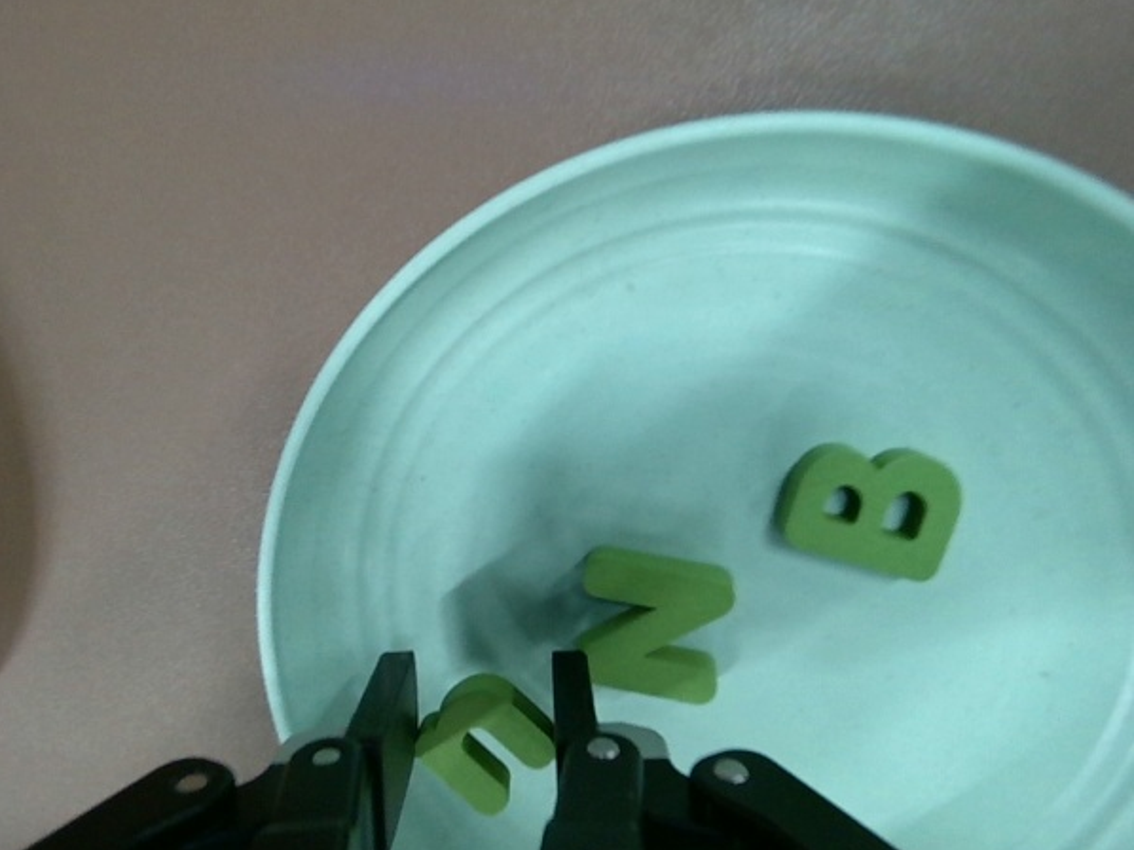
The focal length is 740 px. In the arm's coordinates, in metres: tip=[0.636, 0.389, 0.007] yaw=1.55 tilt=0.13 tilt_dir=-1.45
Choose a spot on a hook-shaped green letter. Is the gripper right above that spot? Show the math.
Hook-shaped green letter: at (473, 776)
Spot straight below the gripper: (483, 687)
Offset right in the picture: about -0.001 m
Offset up in the picture: about -0.015 m
Picture right, in the arm's axes = (cos(yaw), sin(yaw)) = (cos(1.55), sin(1.55)) = (0.021, 1.000)
Picture up, in the arm's axes = (-sin(yaw), cos(yaw)) = (-1.000, 0.021)
Move = offset right * picture right + offset up * picture up = -0.001 * (0.021, 1.000) + (-0.015) * (-1.000, 0.021) = (0.015, -0.001) m
Target = tip + move = (0.636, 0.389) + (0.015, -0.001) = (0.651, 0.388) m
Distance to move = sqrt(0.015^2 + (-0.001)^2) = 0.015 m
Lined up (within 0.02 m)? 0.015 < 0.02, so yes
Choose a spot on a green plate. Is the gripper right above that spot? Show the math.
Green plate: at (300, 513)
Spot straight below the gripper: (483, 687)
Offset right in the picture: about -0.039 m
Offset up in the picture: about 0.040 m
Picture right, in the arm's axes = (cos(yaw), sin(yaw)) = (cos(1.55), sin(1.55)) = (0.021, 1.000)
Picture up, in the arm's axes = (-sin(yaw), cos(yaw)) = (-1.000, 0.021)
Move = offset right * picture right + offset up * picture up = -0.039 * (0.021, 1.000) + 0.040 * (-1.000, 0.021) = (-0.041, -0.038) m
Target = tip + move = (0.636, 0.389) + (-0.041, -0.038) = (0.595, 0.351) m
Distance to move = sqrt((-0.041)^2 + (-0.038)^2) = 0.056 m
Lined up (within 0.02 m)? 0.056 >= 0.02, so no
